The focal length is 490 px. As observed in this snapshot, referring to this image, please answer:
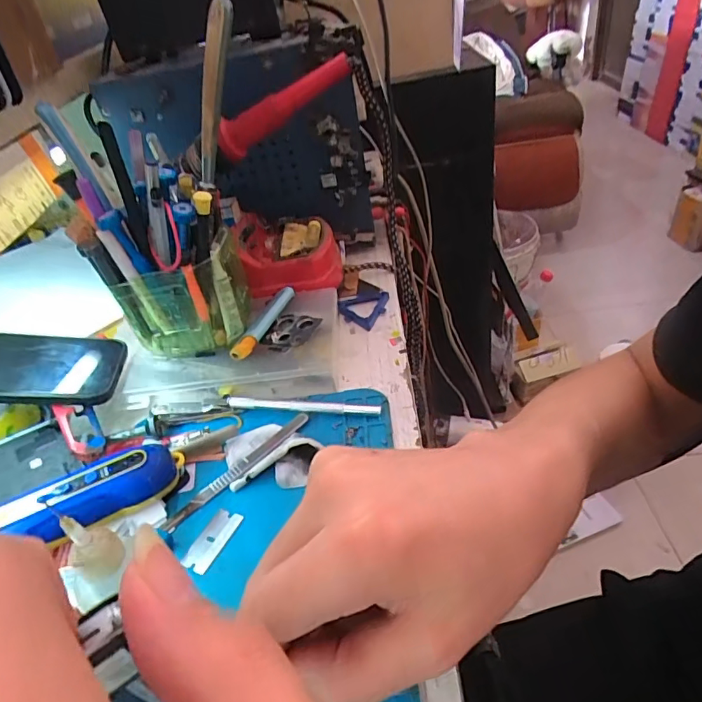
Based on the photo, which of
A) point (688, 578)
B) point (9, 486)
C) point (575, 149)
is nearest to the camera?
point (9, 486)

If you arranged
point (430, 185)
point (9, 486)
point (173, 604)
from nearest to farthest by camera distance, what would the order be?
point (173, 604) < point (9, 486) < point (430, 185)

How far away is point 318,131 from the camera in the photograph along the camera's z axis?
463 millimetres

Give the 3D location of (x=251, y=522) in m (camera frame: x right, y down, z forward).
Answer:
(-0.060, 0.104, 0.299)

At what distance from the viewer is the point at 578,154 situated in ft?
7.003

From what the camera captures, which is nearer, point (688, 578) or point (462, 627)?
point (462, 627)

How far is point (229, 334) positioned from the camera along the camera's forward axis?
1.276ft

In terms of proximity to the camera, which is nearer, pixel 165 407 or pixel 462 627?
pixel 462 627

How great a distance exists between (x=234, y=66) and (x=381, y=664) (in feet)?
1.382

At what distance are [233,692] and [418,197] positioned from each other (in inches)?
30.70

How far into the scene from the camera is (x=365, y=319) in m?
0.438

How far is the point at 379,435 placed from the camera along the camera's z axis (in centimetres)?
33.4

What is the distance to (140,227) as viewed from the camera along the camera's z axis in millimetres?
340

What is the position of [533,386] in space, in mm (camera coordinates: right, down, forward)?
(519, 102, 1406)

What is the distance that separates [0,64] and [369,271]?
323 mm

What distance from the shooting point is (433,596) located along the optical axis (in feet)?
0.528

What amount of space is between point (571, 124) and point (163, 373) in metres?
2.201

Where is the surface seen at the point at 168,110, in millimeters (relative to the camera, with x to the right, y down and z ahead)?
(-161, -212, 435)

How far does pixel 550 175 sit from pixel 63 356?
83.55 inches

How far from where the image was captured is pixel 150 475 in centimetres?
29.4

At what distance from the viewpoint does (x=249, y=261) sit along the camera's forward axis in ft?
1.434

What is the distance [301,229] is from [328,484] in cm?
35.8

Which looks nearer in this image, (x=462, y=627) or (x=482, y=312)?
(x=462, y=627)
